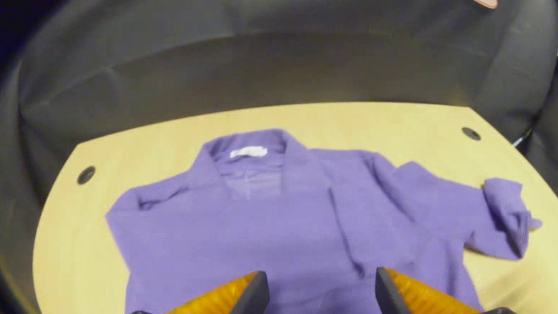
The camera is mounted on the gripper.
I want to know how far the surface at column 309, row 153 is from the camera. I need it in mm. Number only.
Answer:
335
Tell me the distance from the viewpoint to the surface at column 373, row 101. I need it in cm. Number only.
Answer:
49.4
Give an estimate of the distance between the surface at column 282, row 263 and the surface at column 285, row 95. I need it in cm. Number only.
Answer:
38.6
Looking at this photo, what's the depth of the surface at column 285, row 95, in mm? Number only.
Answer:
480
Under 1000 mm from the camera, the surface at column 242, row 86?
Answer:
Yes
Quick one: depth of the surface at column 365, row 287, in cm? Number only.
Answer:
17.7
